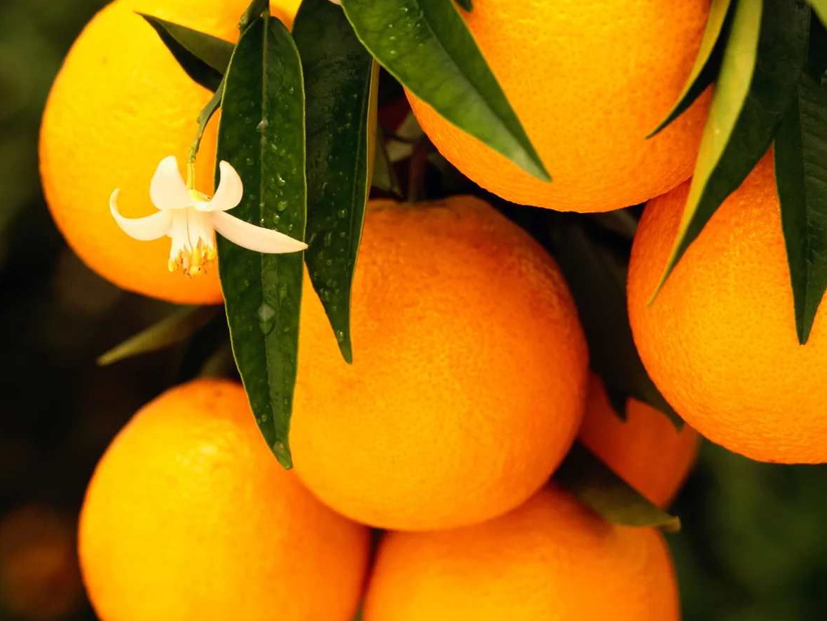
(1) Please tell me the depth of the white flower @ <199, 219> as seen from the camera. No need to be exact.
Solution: Roughly 15 inches
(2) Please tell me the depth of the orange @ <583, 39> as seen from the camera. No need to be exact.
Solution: Roughly 14 inches
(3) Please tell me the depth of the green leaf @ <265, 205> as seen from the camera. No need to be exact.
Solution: Roughly 15 inches
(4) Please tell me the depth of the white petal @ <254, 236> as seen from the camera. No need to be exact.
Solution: Roughly 14 inches
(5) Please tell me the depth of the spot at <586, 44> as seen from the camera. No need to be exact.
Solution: Roughly 14 inches
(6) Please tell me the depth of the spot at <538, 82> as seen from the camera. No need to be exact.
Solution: Roughly 14 inches
